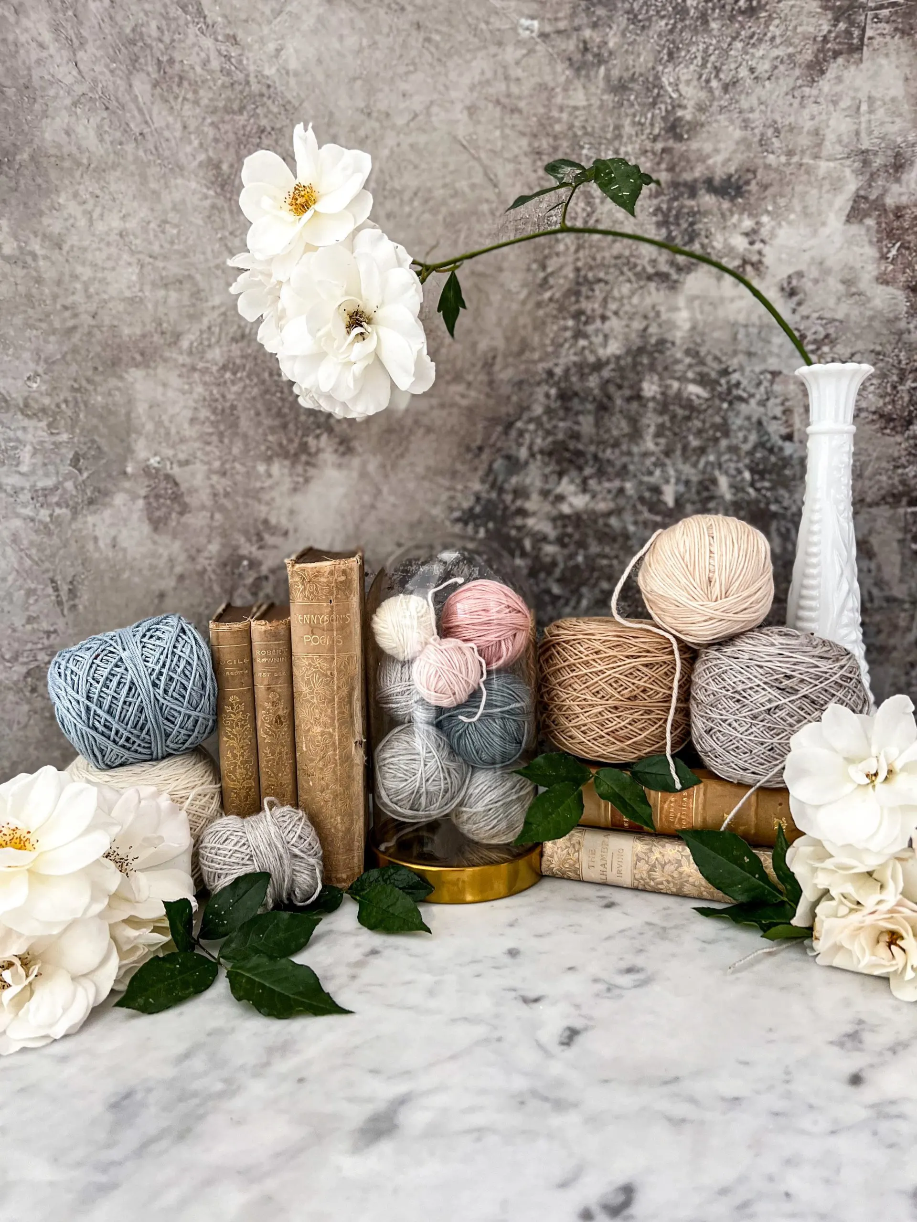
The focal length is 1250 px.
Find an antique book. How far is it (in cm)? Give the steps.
Pixel: (330, 704)
Opposite edges: (323, 553), (340, 885)
Span in pixels = √((340 - 323)² + (885 - 553)²) = 332 px
Physical span ≈ 19.0 cm
Distance from the camera = focal length × physical span / span in pixels = 1250 × 19.0 / 332 = 71.5 cm
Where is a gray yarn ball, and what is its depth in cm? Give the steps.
Pixel: (765, 698)
Opposite edges: (696, 747), (843, 647)
Span in pixels = √((843 - 696)² + (747 - 647)²) = 178 px
Physical span ≈ 9.4 cm
Distance from the camera = focal length × physical span / span in pixels = 1250 × 9.4 / 178 = 66.0 cm
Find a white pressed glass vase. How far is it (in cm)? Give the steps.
Pixel: (828, 513)
Opposite edges: (830, 364), (869, 697)
Span in pixels = √((869 - 830)² + (697 - 364)²) = 335 px
Physical span ≈ 19.5 cm
Distance from the camera = focal length × physical span / span in pixels = 1250 × 19.5 / 335 = 72.8 cm
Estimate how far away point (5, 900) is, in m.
0.56
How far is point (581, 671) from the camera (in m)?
0.70
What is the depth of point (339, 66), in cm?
80.4
